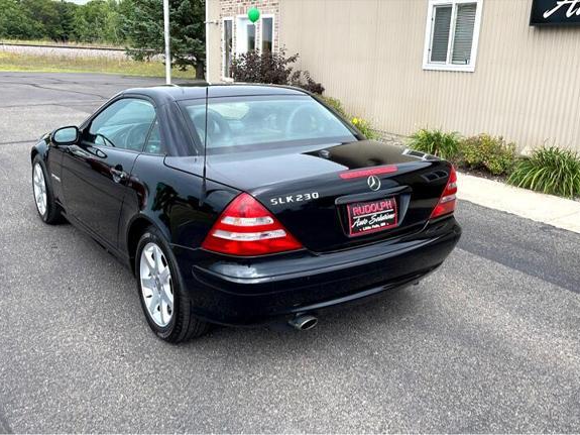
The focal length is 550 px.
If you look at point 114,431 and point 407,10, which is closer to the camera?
point 114,431

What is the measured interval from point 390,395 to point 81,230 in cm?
295

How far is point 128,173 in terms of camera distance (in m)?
3.64

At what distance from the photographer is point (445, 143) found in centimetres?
901

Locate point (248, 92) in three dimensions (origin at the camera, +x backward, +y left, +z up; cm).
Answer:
(-411, 31, 93)

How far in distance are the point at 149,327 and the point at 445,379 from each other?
72.5 inches

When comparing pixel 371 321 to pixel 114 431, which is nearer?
pixel 114 431

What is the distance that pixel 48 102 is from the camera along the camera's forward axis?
16254 mm

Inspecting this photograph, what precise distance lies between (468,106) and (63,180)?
7.37 metres

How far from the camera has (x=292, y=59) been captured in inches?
542

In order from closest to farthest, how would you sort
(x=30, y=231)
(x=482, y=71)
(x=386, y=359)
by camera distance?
(x=386, y=359), (x=30, y=231), (x=482, y=71)

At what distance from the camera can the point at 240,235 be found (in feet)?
9.14

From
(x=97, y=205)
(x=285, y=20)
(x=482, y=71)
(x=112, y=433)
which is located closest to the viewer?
(x=112, y=433)

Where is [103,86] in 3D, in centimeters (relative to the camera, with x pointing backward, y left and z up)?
(-2267, 770, 541)

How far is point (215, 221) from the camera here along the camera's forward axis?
9.35ft

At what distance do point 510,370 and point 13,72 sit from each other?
103 ft

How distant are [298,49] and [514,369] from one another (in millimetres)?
12263

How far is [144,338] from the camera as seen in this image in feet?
11.2

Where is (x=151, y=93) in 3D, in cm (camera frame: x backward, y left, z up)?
(-392, 98, 88)

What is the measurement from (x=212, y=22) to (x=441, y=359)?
1734cm

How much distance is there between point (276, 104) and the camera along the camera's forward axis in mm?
4034

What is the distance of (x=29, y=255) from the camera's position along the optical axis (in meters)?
4.76

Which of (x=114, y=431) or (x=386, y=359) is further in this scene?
(x=386, y=359)
